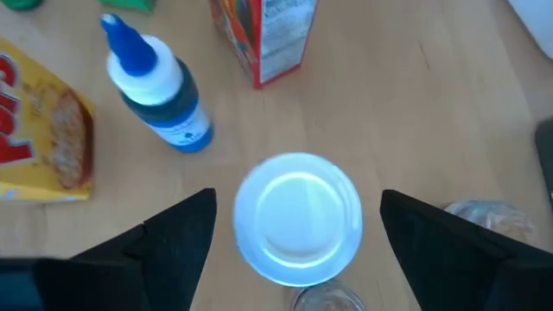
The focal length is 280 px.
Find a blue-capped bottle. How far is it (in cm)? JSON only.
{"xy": [150, 76], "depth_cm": 11.6}
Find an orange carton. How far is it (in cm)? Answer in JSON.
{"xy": [45, 111], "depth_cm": 16.0}
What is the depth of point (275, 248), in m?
0.091
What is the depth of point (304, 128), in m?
0.216
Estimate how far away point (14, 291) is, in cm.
3.5
